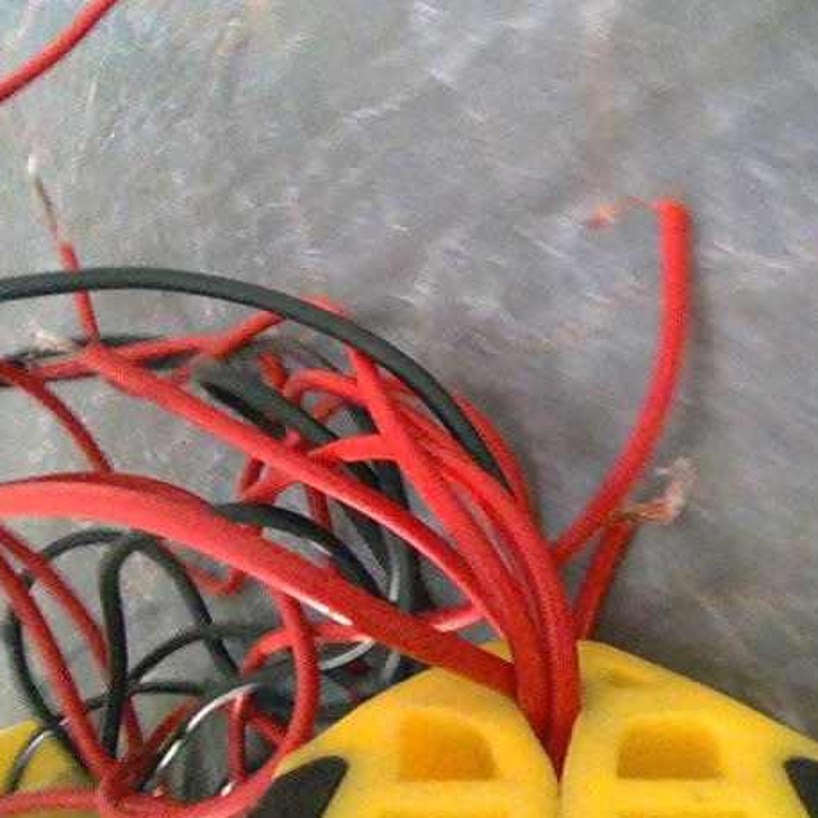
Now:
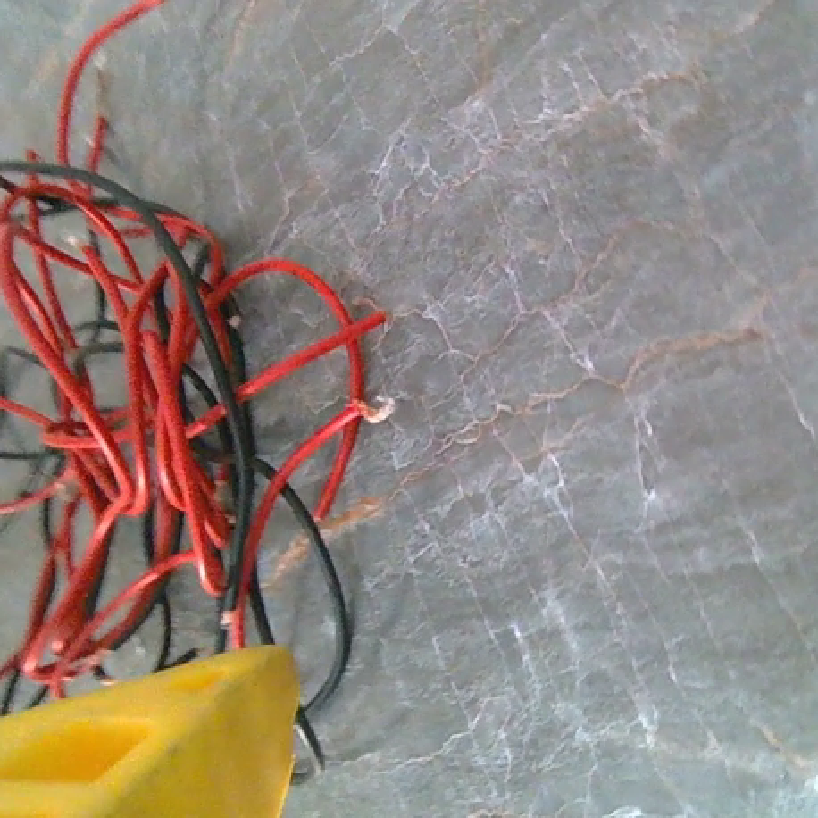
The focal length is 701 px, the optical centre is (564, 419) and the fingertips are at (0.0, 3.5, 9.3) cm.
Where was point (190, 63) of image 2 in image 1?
[151, 99]
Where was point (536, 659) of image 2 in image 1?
out of view
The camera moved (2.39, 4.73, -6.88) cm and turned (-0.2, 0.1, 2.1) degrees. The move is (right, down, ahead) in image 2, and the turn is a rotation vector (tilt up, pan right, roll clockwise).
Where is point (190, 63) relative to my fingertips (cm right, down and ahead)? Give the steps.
Match in image 1: (151, 99)
Lens distortion: small
Without the rotation = (151, 99) rotated by (0.2, -0.1, -2.1) degrees = (137, 111)
Parallax in x = 137 − 190 = -53 px
Pixels from centre = 137 − 564 = -427 px
Depth = (focal length × move right − pixels from centre × move ahead) ÷ parallax = (701 × 2.39 − (-427) × (-6.88)) ÷ (-53) = (1675.39 − 2937.76) ÷ (-53) = -1262.37 ÷ (-53) = 23.8 cm
Right of the camera ≈ -12.9 cm
Down from the camera ≈ -12.3 cm
Offset = (right, down, depth) − fingertips = (-12.9, -12.3, 23.8) − (0.0, 3.5, 9.3) = (-12.9, -15.8, 14.5) cm
Between the fingers? no
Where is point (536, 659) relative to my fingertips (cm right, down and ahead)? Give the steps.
Match in image 1: out of view, so can't triangulate
Depth ≈ 15.9 cm
Right of the camera = (x − centre x) × depth ÷ focal length = (536 − 564) × 15.9 ÷ 701 = -0.6 cm
Down from the camera = (y − centre y) × depth ÷ focal length = (659 − 419) × 15.9 ÷ 701 = 5.4 cm
Offset = (right, down, depth) − fingertips = (-0.6, 5.4, 15.9) − (0.0, 3.5, 9.3) = (-0.6, 1.9, 6.6) cm
Between the fingers? no
